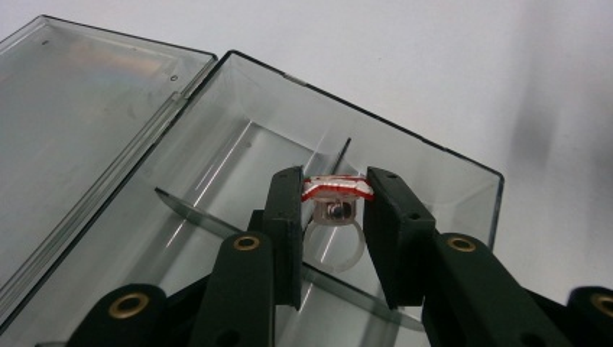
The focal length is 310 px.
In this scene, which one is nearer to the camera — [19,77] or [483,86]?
[19,77]

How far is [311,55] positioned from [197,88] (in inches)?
3.76

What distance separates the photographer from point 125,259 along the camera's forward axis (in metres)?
0.133

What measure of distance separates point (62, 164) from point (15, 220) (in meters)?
0.030

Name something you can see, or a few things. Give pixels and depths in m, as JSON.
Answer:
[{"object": "box", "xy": [405, 148], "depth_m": 0.134}]

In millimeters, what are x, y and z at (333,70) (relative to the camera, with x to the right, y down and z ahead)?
(17, -65, 196)

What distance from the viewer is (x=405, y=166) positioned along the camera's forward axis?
0.481 feet

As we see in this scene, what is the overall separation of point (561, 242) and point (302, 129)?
0.152 metres

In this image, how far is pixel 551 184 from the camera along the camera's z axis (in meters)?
0.183

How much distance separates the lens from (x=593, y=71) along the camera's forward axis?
0.748 ft

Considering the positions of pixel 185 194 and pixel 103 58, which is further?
pixel 103 58

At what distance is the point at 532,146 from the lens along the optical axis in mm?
192

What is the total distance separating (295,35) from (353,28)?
0.136ft

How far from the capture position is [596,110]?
0.212m

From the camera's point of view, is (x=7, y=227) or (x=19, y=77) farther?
(x=19, y=77)

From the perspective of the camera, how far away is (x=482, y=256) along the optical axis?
6.7cm

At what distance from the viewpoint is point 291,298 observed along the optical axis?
81mm

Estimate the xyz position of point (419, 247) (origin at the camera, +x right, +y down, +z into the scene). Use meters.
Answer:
(0.027, 0.018, 0.076)
